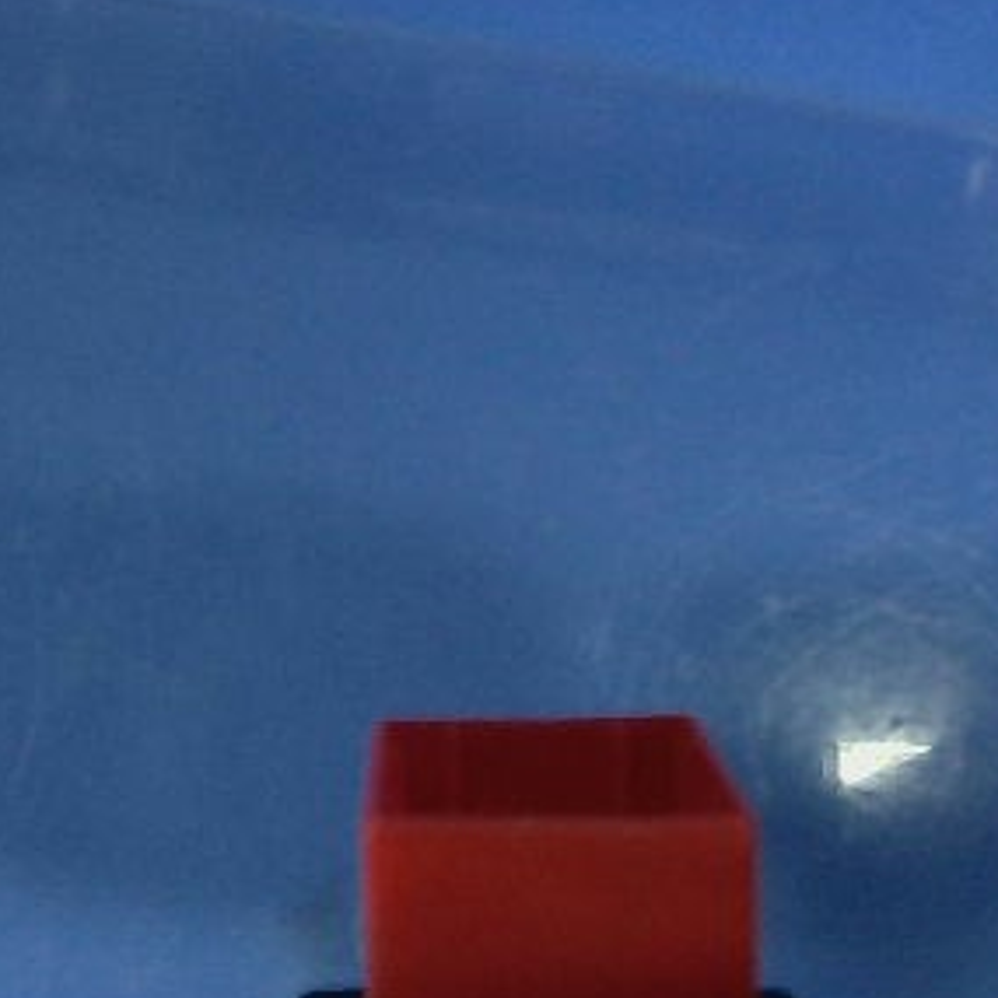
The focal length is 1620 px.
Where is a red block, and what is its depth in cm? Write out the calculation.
Location: (562, 978)
Edge pixels: (369, 992), (754, 992)
Size in the image = 754 - 369 = 385 px
Real size ~ 3.4 cm
Depth = focal length * real size / size in the image = 1620 * 3.4 / 385 = 14.3 cm
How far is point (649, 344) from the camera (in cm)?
20.1
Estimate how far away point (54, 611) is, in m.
0.200
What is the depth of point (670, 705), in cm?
20.4
